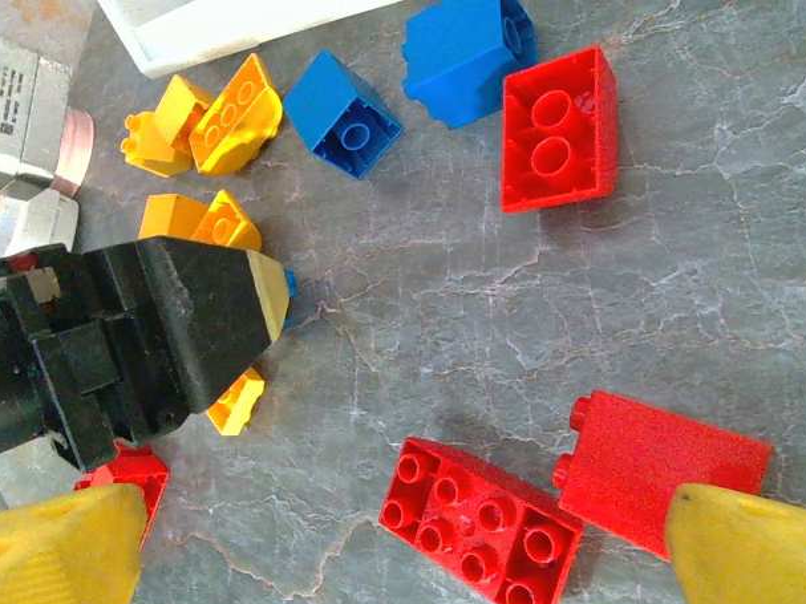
**Question:** A point one quarter of the way from the small blue brick seen at [336, 112] toward the red lego seen at [489, 527] lies on which side of the small blue brick seen at [336, 112], right or left?
1) right
2) left
**Answer:** 1)

**Question:** Does nudging the red lego seen at [489, 527] toward the right edge of the picture mean closing in on the small blue brick seen at [336, 112] sideways?
1) no
2) yes
**Answer:** 1)

**Question:** If the robot collected items in top-down order as shown in the photo, which of the small blue brick seen at [336, 112] or the red lego seen at [489, 527] would be collected earlier?
1) the red lego
2) the small blue brick
**Answer:** 2)

